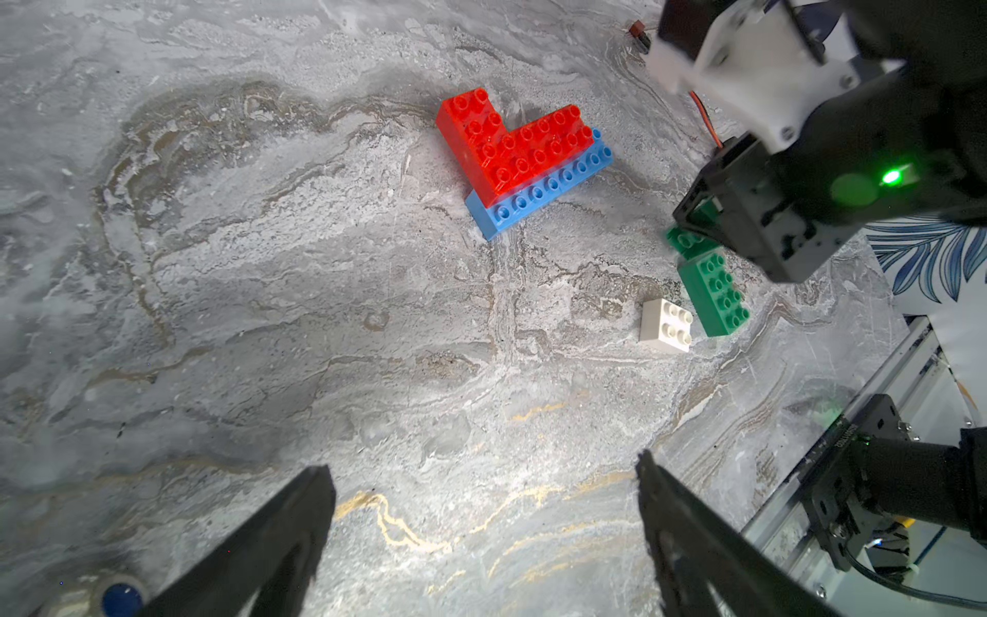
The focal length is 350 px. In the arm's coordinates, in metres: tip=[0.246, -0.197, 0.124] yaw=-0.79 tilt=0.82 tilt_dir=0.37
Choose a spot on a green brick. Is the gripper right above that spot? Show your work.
Green brick: at (707, 281)
Where the gripper would land: (408, 439)
Gap right in the image ≈ 0.243 m
Gap up in the image ≈ 0.109 m
Image right, in the arm's axes = (cos(yaw), sin(yaw)) = (cos(-0.79), sin(-0.79)) = (0.704, -0.710)
Image up, in the arm's axes = (-sin(yaw), cos(yaw)) = (0.710, 0.704)
Move = gap right · image right + gap up · image up = 0.243 · (0.704, -0.710) + 0.109 · (0.710, 0.704) = (0.248, -0.096) m
New position = tip + move = (0.246, -0.197) + (0.248, -0.096) = (0.494, -0.293) m
Length of the move = √(0.248² + (-0.096)²) = 0.266 m
Lined up (within 0.02 m)? 0.266 ≥ 0.02, so no
